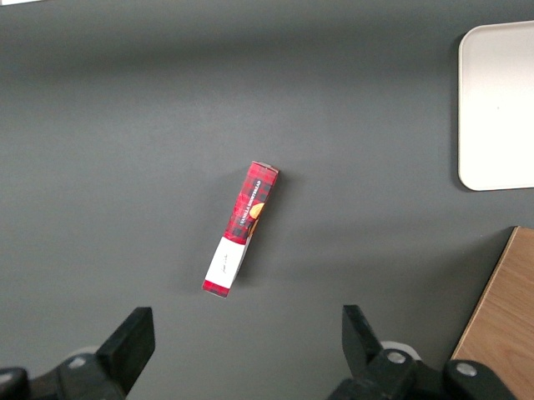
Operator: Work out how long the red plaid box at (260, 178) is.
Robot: The overall length of the red plaid box at (260, 178) works out to 21.7 cm.
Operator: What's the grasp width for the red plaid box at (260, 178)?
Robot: The physical width of the red plaid box at (260, 178) comes out to 4.1 cm.
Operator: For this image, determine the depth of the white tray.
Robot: The camera is separated from the white tray by 51.7 cm.
